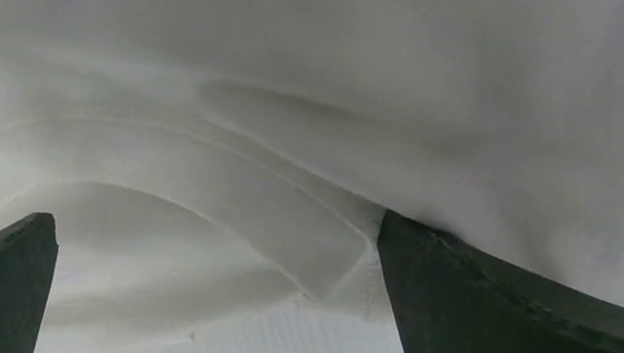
**Which is at less depth: pixel (312, 65) or pixel (197, 276)?**
Pixel (312, 65)

**Which is at less depth: pixel (117, 89) or pixel (216, 286)?**
Pixel (117, 89)

**Which is at less depth: pixel (260, 225) or pixel (612, 56)?**
Pixel (612, 56)

**Need depth of pixel (61, 162) from the camera.**
About 164 millimetres

